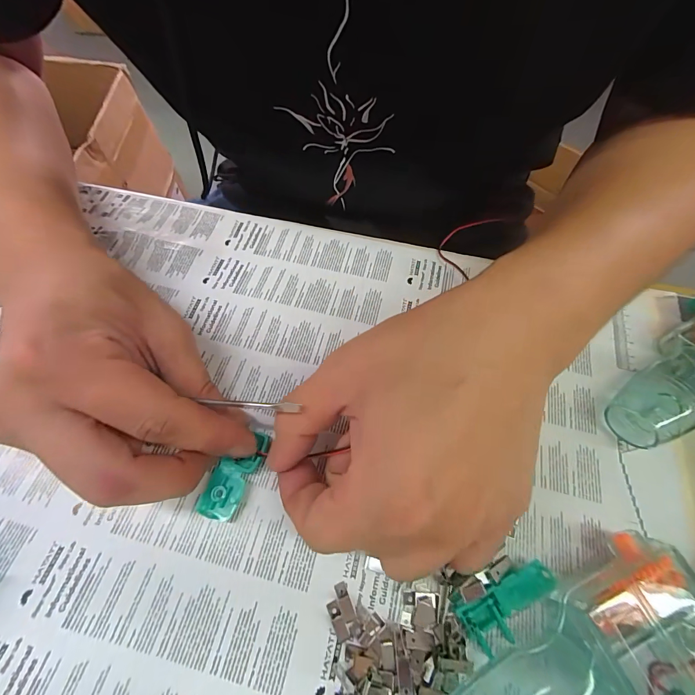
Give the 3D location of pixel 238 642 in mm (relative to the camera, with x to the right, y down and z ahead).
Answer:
(-45, 122, 142)

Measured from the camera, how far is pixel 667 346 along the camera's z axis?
20.2 centimetres

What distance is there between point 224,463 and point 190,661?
0.076m

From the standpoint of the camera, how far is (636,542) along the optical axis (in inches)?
5.73

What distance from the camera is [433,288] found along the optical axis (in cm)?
22.6

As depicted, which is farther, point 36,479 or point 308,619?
point 36,479

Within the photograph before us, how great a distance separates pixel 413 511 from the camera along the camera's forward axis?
0.103 m

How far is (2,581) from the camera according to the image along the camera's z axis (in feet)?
0.489

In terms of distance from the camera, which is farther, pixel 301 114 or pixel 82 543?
pixel 301 114

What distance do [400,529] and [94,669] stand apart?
140 millimetres

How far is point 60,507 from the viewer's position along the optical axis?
16.3 centimetres

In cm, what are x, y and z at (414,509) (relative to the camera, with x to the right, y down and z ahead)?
(2.0, 4.8, 10.3)

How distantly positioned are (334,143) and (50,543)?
0.930 feet

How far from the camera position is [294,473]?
0.503 feet

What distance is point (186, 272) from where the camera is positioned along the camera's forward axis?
0.751 ft

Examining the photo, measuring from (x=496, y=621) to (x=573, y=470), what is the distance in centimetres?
8.2

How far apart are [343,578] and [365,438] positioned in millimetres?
84

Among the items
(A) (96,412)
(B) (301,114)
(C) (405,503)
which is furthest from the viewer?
(B) (301,114)

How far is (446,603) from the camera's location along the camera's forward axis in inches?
5.75

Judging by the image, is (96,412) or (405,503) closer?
(405,503)

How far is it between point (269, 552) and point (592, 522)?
154 millimetres

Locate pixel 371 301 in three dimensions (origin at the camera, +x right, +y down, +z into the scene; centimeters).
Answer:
(1.6, -3.0, 22.2)

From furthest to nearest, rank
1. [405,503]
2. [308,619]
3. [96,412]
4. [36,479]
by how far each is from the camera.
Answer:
[36,479] > [308,619] > [96,412] > [405,503]
